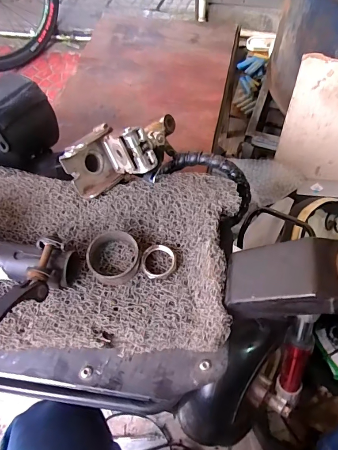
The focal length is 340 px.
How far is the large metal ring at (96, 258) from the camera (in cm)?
34.1
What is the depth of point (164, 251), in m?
0.34
